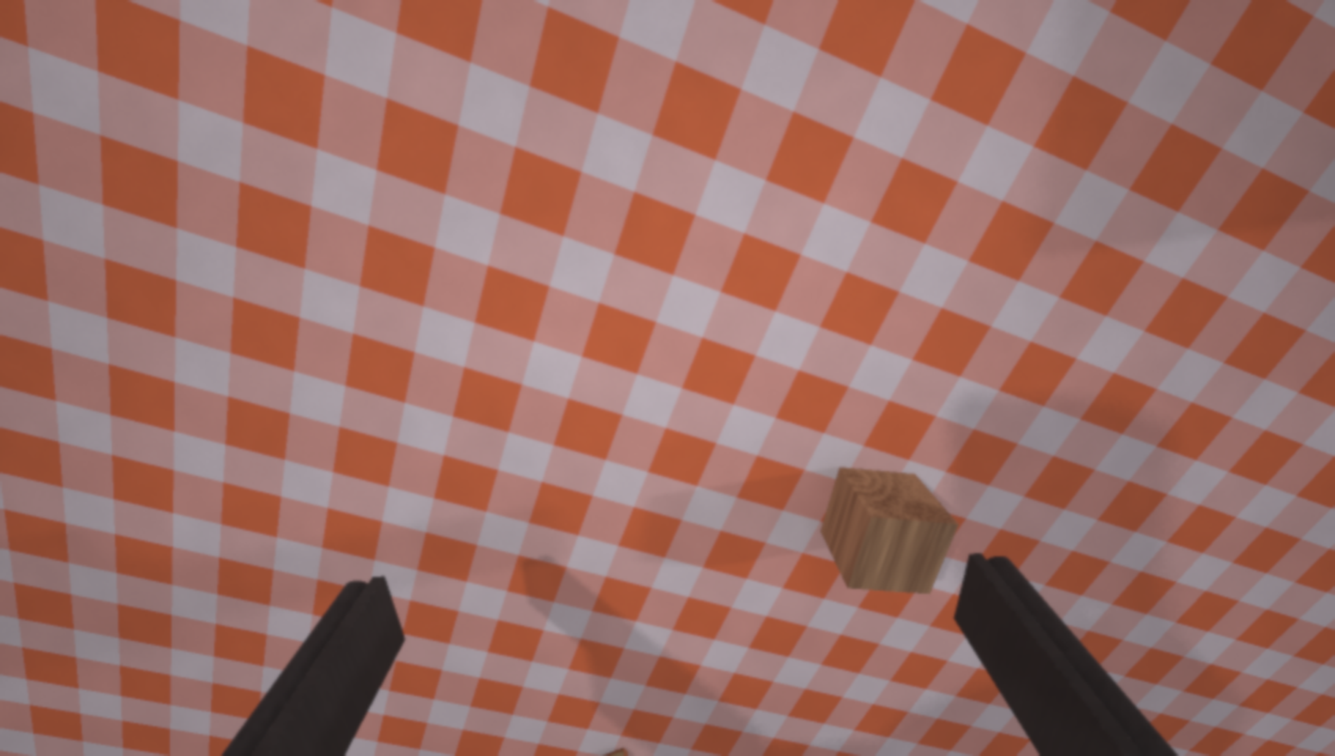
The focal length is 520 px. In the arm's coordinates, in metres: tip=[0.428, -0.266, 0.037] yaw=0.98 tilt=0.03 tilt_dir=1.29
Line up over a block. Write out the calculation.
Block: pixel (887, 531)
Where the gripper would land: (669, 491)
Gap right in the picture ≈ 0.045 m
Gap up in the picture ≈ 0.000 m
Picture right, in the arm's axes = (cos(yaw), sin(yaw)) = (cos(0.98), sin(0.98)) = (0.557, 0.830)
Picture up, in the arm's axes = (-sin(yaw), cos(yaw)) = (-0.830, 0.557)
Move = gap right × picture right + gap up × picture up = 0.045 × (0.557, 0.830) + 0.000 × (-0.830, 0.557) = (0.025, 0.037) m
New position = tip + move = (0.428, -0.266) + (0.025, 0.037) = (0.453, -0.229) m
Length of the move = √(0.025² + 0.037²) = 0.045 m
Lined up to begin with (within 0.02 m)? 0.045 ≥ 0.02, so no
